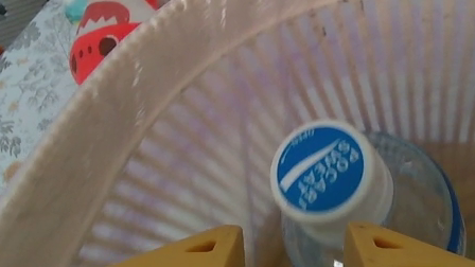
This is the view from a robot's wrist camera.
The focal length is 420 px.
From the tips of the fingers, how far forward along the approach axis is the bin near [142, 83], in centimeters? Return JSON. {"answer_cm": 1.9}
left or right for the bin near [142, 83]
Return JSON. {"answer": "left"}
